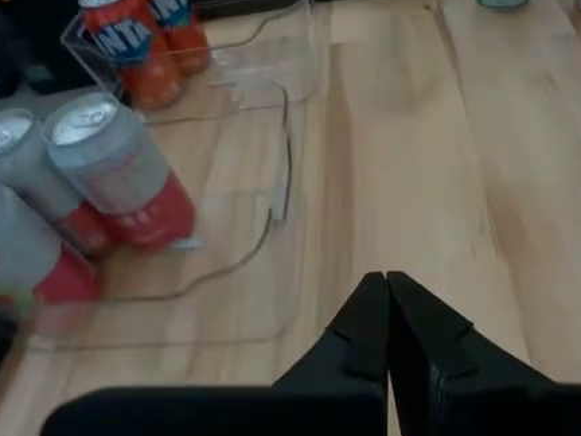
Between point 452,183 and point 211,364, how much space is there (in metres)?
0.24

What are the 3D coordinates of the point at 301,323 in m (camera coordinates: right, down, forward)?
(0.009, 0.076, 0.315)

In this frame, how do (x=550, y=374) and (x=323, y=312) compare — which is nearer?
(x=550, y=374)

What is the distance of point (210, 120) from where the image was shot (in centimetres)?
50.0

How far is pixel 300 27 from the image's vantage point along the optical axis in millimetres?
588

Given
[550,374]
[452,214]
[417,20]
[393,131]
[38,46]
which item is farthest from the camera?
[38,46]

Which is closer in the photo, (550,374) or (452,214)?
(550,374)

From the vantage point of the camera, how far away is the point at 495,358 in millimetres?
60

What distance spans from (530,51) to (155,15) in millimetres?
415

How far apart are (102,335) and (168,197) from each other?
11.8 cm

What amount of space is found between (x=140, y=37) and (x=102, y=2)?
4.4cm

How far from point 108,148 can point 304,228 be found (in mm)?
158

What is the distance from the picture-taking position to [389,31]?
532 millimetres

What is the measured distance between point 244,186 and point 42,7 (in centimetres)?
228.8

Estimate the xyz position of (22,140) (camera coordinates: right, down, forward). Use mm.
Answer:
(-184, -54, 322)

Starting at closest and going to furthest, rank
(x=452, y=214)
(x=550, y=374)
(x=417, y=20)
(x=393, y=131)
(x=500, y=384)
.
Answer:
(x=500, y=384)
(x=550, y=374)
(x=452, y=214)
(x=393, y=131)
(x=417, y=20)

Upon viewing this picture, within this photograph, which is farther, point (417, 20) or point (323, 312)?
point (417, 20)

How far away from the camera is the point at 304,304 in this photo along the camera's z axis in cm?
32.4

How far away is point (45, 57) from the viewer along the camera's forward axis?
2358mm

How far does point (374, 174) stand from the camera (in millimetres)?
389

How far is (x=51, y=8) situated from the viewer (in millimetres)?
2167

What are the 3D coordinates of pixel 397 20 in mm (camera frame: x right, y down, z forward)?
(137, -252, 543)

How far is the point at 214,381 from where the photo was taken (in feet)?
1.00
